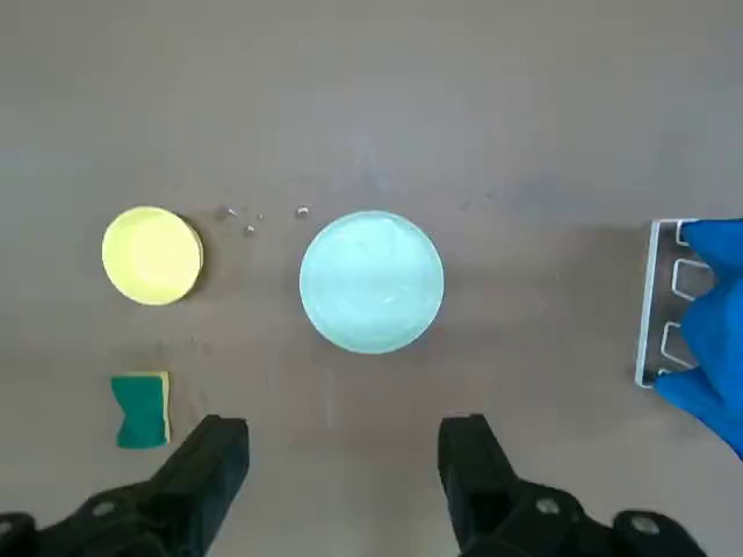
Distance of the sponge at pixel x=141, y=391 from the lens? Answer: 61.3 cm.
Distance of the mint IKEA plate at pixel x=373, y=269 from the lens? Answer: 58.7 cm.
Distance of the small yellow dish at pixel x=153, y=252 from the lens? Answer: 57.9 cm.
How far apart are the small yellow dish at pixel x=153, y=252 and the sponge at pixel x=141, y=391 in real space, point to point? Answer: It comes to 19.6 cm.
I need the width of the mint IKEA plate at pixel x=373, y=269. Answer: 18.5 cm
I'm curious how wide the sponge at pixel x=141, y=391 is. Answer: About 6.3 cm.
